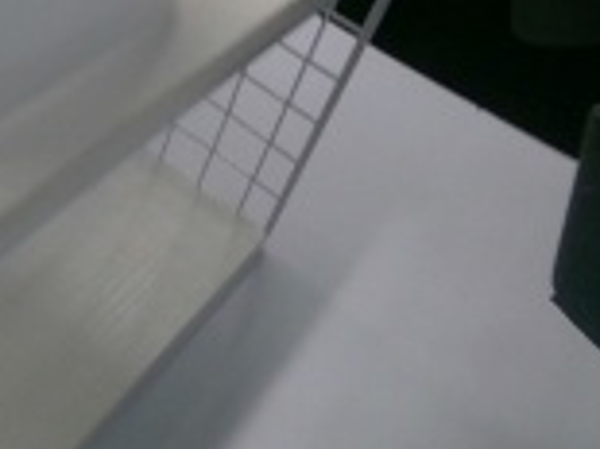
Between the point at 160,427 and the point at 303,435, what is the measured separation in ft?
0.211

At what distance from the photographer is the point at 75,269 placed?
1.225 feet

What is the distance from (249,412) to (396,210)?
0.573 feet

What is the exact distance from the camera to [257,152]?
1.623 feet

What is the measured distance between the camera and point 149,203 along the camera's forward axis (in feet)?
1.369

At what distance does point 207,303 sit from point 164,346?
34 millimetres

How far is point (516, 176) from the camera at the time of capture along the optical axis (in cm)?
57.3

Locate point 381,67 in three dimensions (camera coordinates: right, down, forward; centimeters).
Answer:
(5.4, -11.0, 60.6)

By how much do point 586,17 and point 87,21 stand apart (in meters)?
0.091

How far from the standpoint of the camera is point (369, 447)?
1.287ft

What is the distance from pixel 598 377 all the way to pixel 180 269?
22.5 centimetres

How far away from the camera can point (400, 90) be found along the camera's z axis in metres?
0.593

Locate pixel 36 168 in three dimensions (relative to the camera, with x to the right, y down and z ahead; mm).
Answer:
(-49, -10, 153)

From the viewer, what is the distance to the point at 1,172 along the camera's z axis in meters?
0.149

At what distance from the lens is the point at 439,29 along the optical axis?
76.2 centimetres

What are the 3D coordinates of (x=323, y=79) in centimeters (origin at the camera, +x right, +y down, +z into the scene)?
(1.4, -9.7, 57.3)

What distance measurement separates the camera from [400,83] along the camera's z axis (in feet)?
1.972
